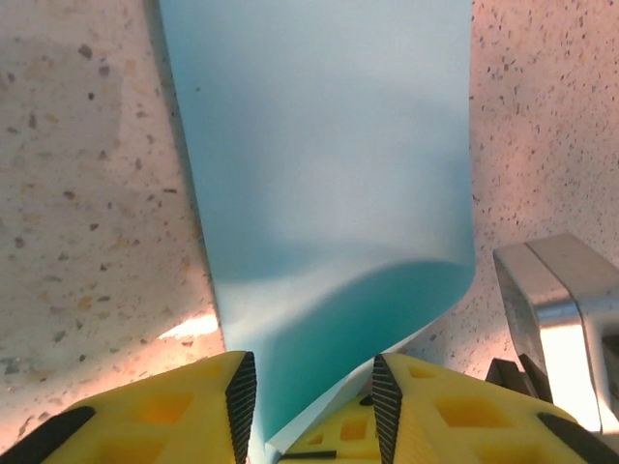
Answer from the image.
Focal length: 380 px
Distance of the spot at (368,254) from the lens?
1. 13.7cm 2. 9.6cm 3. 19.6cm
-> 1
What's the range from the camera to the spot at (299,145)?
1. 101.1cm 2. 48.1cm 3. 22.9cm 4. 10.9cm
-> 4
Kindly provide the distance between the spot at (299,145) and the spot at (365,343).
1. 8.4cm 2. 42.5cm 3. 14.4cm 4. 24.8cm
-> 1
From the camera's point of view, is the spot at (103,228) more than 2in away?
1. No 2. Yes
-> 2
